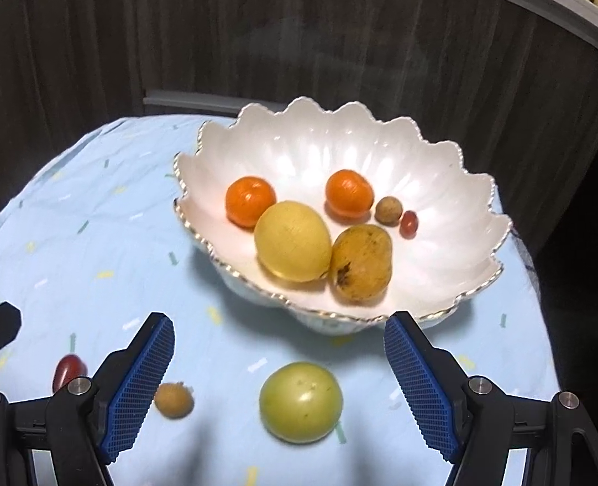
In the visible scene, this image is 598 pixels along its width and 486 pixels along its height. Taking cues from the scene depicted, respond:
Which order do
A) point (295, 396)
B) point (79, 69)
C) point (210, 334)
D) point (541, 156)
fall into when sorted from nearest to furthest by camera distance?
point (295, 396) < point (210, 334) < point (541, 156) < point (79, 69)

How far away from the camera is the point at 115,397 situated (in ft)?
0.224

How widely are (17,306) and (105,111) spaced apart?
67.8cm

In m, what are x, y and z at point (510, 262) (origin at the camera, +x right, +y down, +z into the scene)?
(0.215, 0.023, 0.299)

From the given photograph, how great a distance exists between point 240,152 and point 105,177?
0.159 m

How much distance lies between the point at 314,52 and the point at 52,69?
0.685 metres

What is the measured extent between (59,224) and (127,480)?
0.244 metres

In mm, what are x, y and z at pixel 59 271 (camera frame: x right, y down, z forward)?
(-203, 27, 239)

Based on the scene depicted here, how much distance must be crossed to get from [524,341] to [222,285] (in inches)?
10.19

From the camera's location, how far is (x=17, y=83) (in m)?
0.591

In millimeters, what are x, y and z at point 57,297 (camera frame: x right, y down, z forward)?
(-193, 47, 222)

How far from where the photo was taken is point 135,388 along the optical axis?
0.079 m

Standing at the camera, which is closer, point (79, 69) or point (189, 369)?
point (189, 369)

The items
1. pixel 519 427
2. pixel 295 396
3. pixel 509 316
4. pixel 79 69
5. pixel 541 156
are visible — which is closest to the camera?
pixel 519 427

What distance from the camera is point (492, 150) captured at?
596mm

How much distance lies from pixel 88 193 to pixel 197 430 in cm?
26.8

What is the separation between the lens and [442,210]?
321 millimetres

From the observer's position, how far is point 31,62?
606mm

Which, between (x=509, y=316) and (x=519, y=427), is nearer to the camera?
(x=519, y=427)

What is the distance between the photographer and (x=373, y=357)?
0.229m

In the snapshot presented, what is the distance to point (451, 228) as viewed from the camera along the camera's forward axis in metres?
0.303

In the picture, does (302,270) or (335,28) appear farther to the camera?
(335,28)

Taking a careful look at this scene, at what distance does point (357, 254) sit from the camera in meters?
0.241
